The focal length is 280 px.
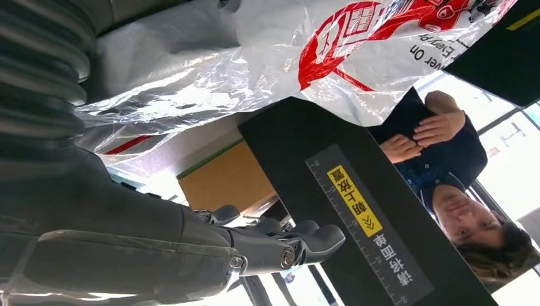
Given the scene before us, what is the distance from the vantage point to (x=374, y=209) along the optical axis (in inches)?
13.13

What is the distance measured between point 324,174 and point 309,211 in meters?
0.051

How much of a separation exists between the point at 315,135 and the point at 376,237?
14.6 cm

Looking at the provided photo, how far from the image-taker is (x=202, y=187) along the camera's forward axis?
20.34 inches

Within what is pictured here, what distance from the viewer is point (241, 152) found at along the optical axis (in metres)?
0.520

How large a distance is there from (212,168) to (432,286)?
38.2 centimetres

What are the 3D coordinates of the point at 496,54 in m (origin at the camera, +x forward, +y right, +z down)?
(0.412, 0.345, -0.155)

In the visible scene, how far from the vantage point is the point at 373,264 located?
0.319 meters

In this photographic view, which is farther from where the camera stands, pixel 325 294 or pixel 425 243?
pixel 325 294

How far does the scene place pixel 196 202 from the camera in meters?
0.514

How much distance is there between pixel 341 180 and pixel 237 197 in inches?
8.66

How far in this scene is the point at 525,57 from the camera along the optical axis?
393 mm

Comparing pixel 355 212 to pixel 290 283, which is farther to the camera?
pixel 290 283

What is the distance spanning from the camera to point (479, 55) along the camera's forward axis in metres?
0.422

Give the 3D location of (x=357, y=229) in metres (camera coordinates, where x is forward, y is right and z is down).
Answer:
(0.330, 0.107, 0.088)

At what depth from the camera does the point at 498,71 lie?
1.311 ft

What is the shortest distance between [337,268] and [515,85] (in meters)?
0.358

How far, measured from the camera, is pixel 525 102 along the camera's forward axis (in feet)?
1.207

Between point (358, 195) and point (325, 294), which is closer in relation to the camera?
point (358, 195)

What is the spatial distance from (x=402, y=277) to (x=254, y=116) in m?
0.269

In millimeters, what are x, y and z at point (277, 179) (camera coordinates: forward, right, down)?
(356, 10, 29)
